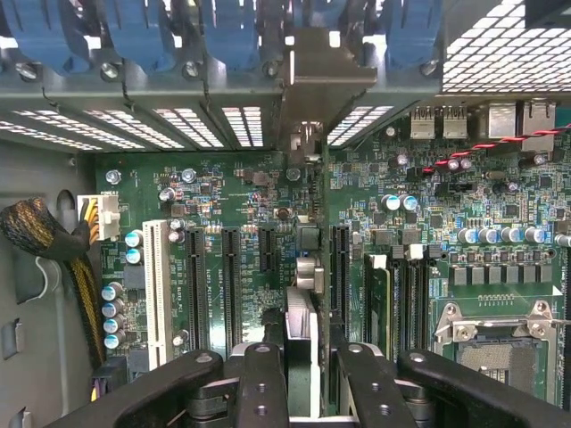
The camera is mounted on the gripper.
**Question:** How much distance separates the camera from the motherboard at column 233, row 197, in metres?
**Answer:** The depth is 0.198 metres.

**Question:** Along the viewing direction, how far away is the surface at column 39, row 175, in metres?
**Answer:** Its depth is about 0.158 metres.

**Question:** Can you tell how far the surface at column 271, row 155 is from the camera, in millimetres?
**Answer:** About 198 millimetres from the camera.

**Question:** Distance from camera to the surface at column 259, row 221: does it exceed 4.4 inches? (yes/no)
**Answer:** Yes.

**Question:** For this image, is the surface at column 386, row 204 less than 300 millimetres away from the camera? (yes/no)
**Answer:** Yes.

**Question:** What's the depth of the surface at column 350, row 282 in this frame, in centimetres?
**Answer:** I'd estimate 20.3 centimetres.

